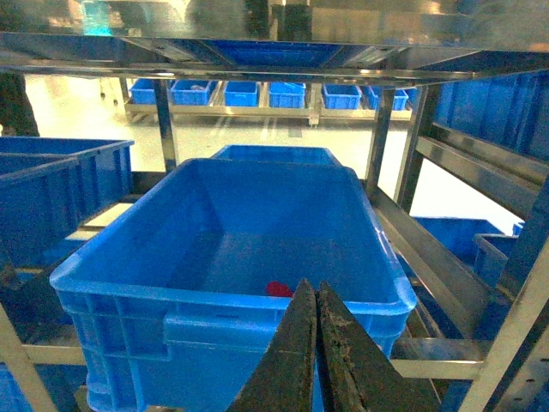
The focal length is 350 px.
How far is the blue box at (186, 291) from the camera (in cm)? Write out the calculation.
True span ≈ 34.6 cm
Edges: (75, 328), (381, 228)
Apparent span = √((381 − 75)² + (328 − 228)²) = 322 px
Distance from the camera = focal length × true span ÷ apparent span = 350 × 34.6 ÷ 322 = 37.6 cm
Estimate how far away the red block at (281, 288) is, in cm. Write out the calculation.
True span ≈ 3.8 cm
Edges: (266, 288), (290, 289)
Apparent span = √((290 − 266)² + (289 − 288)²) = 24 px
Distance from the camera = focal length × true span ÷ apparent span = 350 × 3.8 ÷ 24 = 55.4 cm
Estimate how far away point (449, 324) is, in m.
0.57
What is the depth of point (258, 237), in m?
0.73
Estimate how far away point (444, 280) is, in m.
0.64
